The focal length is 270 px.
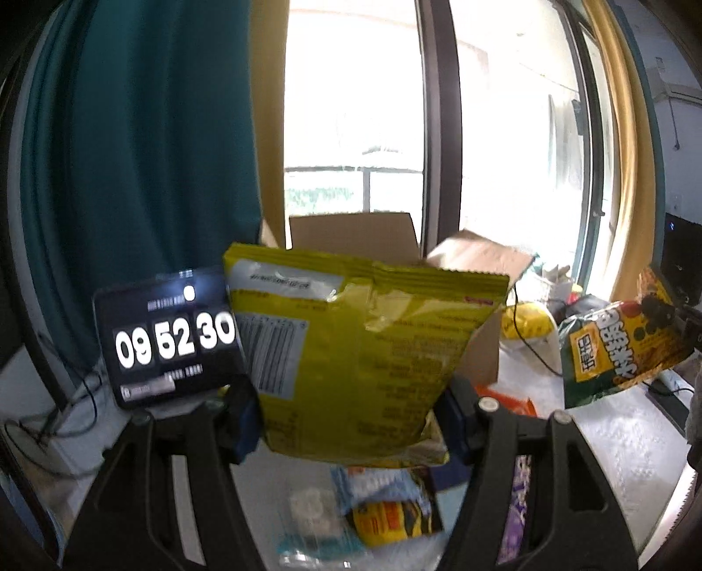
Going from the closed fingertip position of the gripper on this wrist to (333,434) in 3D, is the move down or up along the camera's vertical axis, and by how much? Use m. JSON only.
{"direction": "down", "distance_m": 0.020}

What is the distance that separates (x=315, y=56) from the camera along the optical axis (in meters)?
0.89

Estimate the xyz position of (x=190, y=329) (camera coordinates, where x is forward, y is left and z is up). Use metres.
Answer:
(0.340, 0.231, -0.064)

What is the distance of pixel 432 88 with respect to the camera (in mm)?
461

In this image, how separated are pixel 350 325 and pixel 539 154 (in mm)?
1875

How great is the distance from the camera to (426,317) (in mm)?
80

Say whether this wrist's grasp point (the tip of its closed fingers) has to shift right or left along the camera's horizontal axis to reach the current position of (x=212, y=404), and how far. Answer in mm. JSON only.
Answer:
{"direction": "left", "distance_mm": 44}

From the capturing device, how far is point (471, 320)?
78 mm

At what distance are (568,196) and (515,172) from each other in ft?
1.33

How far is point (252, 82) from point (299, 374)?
374 mm

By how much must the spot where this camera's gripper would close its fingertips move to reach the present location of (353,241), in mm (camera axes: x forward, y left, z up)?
(393, -9, 121)

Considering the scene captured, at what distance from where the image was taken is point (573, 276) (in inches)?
35.18

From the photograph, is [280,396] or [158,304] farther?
[158,304]

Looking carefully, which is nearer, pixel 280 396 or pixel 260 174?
pixel 280 396

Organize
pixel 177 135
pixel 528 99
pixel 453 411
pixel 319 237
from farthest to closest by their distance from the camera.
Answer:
pixel 528 99, pixel 319 237, pixel 177 135, pixel 453 411

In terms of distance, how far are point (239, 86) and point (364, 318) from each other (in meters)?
0.35

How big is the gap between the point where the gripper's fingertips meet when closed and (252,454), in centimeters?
24.1

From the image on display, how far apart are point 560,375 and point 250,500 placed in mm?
505

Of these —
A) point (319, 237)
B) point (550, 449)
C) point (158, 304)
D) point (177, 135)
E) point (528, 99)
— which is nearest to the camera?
point (550, 449)

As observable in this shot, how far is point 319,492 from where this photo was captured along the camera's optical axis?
203 mm

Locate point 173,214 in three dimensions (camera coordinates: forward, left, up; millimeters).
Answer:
(322, 257, 104)

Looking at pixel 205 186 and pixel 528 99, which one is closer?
pixel 205 186

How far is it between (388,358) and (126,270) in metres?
0.43

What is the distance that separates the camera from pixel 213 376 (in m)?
0.34

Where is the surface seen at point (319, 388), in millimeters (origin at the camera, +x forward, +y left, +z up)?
(84, 10, -34)

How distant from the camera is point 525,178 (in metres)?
1.36

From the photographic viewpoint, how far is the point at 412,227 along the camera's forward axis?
1.853 feet
